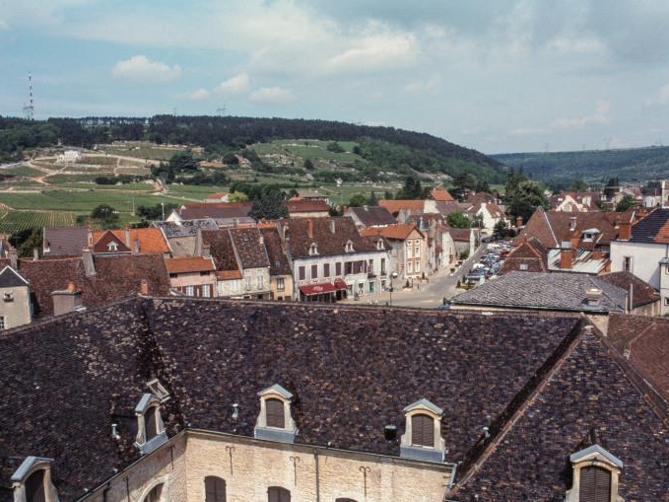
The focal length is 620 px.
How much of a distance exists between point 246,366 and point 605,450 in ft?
40.5

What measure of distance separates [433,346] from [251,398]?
6534mm

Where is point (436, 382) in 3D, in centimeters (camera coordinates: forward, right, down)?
(1997, 332, 425)

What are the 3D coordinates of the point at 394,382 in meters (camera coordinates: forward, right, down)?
(20.43, 1.99, 4.34)

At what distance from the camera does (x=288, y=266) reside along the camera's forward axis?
7134 centimetres

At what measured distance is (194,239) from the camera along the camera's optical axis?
71.7m

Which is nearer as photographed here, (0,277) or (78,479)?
(78,479)

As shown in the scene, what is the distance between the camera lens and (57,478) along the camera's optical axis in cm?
1721

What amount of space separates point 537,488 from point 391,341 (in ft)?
24.4

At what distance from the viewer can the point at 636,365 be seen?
2832 centimetres

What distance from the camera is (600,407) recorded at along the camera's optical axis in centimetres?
1658

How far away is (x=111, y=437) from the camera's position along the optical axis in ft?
64.4

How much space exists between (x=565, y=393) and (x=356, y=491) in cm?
737

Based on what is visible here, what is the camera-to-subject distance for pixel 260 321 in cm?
2387

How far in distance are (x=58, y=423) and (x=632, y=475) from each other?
52.7 feet

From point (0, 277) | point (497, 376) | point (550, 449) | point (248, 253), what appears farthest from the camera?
point (248, 253)

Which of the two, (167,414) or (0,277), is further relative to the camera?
(0,277)

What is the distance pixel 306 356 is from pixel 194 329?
16.7 feet

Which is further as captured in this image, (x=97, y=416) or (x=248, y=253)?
(x=248, y=253)

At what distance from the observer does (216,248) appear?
6734 cm

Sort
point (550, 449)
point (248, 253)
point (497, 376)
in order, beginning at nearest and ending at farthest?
point (550, 449), point (497, 376), point (248, 253)

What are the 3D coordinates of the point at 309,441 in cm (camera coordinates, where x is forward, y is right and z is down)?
(2001, -79, 615)

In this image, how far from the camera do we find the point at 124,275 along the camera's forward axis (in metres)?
47.8
